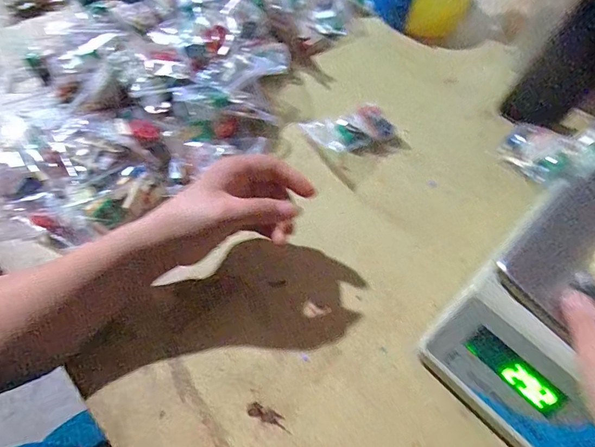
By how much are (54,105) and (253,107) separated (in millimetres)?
238

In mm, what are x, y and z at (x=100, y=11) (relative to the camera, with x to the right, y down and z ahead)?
(-273, -294, 527)

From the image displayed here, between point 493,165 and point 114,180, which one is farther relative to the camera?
point 493,165

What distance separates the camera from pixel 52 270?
0.326 m

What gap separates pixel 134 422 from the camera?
33.0cm

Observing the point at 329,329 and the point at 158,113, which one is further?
the point at 158,113

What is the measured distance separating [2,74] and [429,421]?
659 millimetres

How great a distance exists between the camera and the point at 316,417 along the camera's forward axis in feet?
1.111

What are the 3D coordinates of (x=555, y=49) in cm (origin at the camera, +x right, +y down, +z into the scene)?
(31.0, -20.9, 45.7)

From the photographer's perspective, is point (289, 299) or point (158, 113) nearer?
point (289, 299)

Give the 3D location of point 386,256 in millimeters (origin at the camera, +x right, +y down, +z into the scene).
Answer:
(98, 37, 418)

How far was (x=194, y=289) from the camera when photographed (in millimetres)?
383

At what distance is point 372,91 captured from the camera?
0.526 metres

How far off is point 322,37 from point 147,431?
535 millimetres

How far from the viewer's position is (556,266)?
0.330 meters

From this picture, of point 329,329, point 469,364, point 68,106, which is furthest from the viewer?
point 68,106

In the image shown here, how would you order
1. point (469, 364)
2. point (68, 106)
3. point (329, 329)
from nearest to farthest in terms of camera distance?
1. point (469, 364)
2. point (329, 329)
3. point (68, 106)

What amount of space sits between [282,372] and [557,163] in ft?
1.264

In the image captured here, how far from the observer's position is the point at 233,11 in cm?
49.5

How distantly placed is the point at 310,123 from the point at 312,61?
124mm

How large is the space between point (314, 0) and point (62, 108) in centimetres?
38.9

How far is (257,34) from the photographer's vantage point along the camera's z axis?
0.509 metres

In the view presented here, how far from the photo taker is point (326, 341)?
1.212 ft
